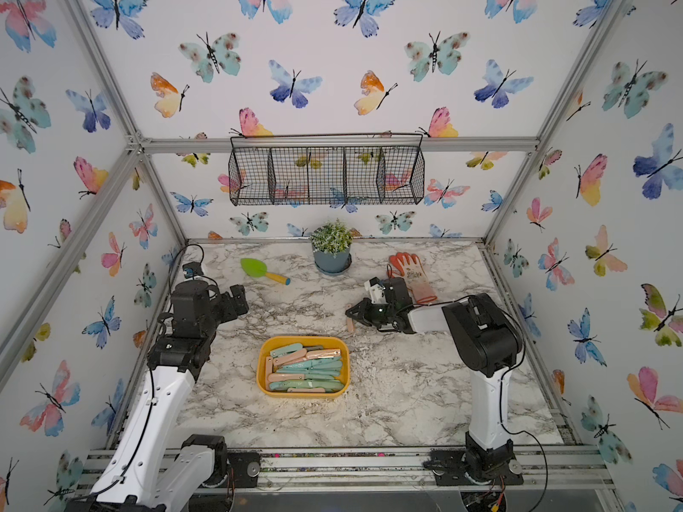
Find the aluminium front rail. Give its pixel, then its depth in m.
(324, 468), 0.767 m
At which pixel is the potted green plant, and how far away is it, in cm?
(331, 241), 101.0 cm
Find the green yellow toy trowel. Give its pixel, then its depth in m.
(255, 267), 1.161 m
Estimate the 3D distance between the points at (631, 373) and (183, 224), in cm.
135.3
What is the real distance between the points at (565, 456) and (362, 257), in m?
0.78
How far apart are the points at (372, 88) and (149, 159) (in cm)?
68.8
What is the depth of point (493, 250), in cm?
125.0
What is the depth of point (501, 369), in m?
0.58
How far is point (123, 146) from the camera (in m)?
0.92
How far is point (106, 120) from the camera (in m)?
0.85
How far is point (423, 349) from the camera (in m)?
0.95
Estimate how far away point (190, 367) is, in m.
0.51
